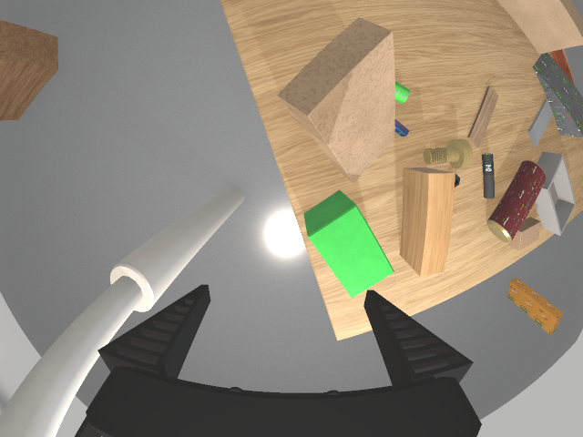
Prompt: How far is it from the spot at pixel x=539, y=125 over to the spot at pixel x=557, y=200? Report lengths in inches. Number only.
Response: 7.1

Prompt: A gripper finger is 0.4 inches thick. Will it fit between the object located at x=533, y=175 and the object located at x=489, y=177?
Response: yes

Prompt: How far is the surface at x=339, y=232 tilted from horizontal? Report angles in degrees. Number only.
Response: 0

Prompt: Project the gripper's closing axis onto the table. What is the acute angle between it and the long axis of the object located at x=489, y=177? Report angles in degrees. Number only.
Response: 75

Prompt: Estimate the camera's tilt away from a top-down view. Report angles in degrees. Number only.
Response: 16

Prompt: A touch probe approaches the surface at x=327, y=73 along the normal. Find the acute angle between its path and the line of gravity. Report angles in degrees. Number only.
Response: 30

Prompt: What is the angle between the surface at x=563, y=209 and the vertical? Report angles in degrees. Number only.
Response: 0

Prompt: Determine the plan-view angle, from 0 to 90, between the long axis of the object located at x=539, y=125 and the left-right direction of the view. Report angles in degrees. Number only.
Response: 47

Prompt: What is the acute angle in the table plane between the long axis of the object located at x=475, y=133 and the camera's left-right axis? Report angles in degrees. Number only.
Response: 62

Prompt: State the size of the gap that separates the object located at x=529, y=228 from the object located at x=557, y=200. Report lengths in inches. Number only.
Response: 1.0

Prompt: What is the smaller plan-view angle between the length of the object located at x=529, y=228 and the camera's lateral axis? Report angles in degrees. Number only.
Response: 16

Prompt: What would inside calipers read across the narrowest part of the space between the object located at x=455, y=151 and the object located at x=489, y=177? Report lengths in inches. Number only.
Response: 1.8

